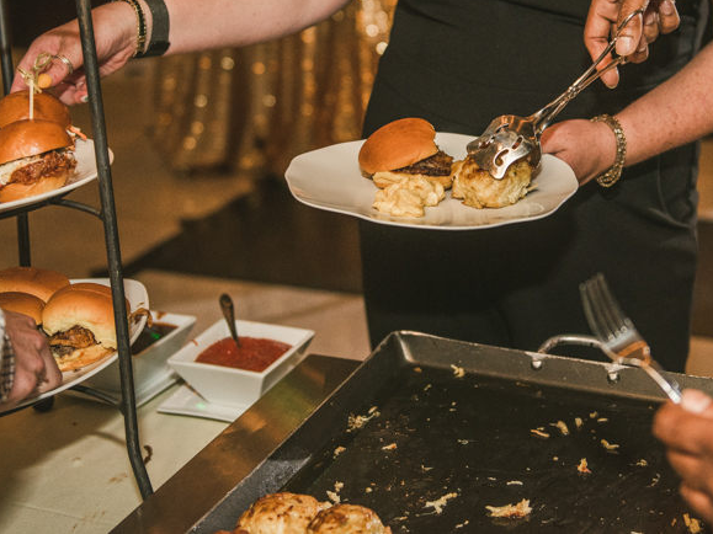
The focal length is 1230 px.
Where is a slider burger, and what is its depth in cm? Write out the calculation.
Position in the image: (404, 153)
Edge pixels: (361, 151), (452, 159)
Apparent size = sqrt((452 - 361)^2 + (159 - 151)^2) = 91 px
Physical size: about 7.9 cm
Depth = focal length * physical size / apparent size = 1230 * 7.9 / 91 = 106.8 cm
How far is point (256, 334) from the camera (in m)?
1.146
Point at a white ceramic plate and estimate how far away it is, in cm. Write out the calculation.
Position in the image: (451, 214)
Edge pixels: (286, 180), (572, 195)
Apparent size = sqrt((572 - 286)^2 + (195 - 180)^2) = 286 px
Physical size: about 23.4 cm
Depth = focal length * physical size / apparent size = 1230 * 23.4 / 286 = 100.6 cm
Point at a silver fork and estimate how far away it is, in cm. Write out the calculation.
Position in the image: (621, 334)
Edge pixels: (581, 284), (675, 402)
Apparent size = sqrt((675 - 581)^2 + (402 - 284)^2) = 151 px
Physical size: about 11.3 cm
Depth = focal length * physical size / apparent size = 1230 * 11.3 / 151 = 92.0 cm
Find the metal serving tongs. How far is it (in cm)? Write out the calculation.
Position in the image: (531, 128)
Edge pixels: (480, 167), (643, 12)
Apparent size = sqrt((643 - 480)^2 + (167 - 12)^2) = 225 px
Physical size: about 18.6 cm
Depth = focal length * physical size / apparent size = 1230 * 18.6 / 225 = 101.7 cm
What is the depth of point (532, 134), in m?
1.028
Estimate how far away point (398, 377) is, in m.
1.024
